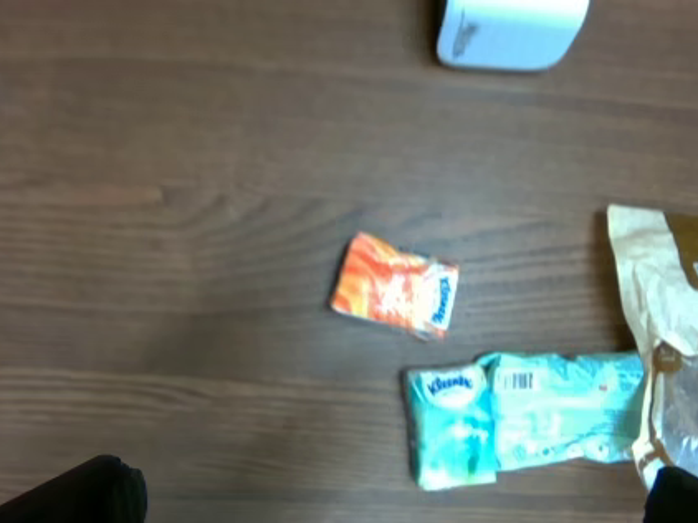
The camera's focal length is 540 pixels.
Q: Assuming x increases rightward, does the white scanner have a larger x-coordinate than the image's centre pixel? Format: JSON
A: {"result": "yes"}
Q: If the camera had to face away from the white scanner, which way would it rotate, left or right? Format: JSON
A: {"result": "left"}
